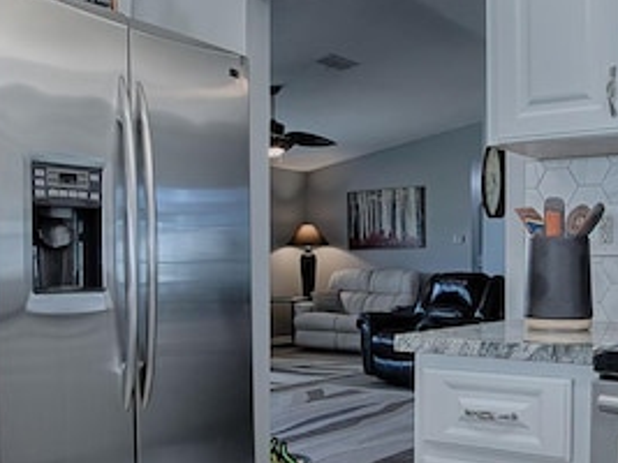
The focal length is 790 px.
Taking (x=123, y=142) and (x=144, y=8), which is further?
(x=144, y=8)

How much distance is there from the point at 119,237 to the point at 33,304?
31 centimetres

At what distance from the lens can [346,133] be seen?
9.45 metres

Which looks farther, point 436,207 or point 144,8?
point 436,207

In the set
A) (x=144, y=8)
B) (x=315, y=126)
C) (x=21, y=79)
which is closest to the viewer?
(x=21, y=79)

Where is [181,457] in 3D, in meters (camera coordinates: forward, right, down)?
(2.54, -0.39, 0.72)

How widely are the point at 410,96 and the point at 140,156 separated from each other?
20.2 ft

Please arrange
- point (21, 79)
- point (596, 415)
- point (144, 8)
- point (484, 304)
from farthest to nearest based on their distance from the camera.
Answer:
point (484, 304) → point (144, 8) → point (21, 79) → point (596, 415)

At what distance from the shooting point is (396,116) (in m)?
8.99

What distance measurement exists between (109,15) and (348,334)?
7.07 metres

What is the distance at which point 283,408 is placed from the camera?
5719mm

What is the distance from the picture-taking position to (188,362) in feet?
8.43

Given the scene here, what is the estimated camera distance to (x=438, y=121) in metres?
9.38

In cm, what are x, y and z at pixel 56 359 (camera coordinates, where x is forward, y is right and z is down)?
(227, -68, 36)

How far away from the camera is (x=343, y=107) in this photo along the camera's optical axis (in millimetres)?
8429

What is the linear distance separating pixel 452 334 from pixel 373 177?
29.0 feet

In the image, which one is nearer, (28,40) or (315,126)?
(28,40)

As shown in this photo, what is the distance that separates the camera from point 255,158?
9.82 ft

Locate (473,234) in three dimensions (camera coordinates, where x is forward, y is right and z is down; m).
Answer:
(9.44, 2.01, 0.05)

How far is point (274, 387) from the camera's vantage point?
6.61 m

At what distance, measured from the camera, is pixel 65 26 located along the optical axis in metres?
2.34

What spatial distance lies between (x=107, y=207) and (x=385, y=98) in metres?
6.17

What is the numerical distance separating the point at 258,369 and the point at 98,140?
1.00 metres
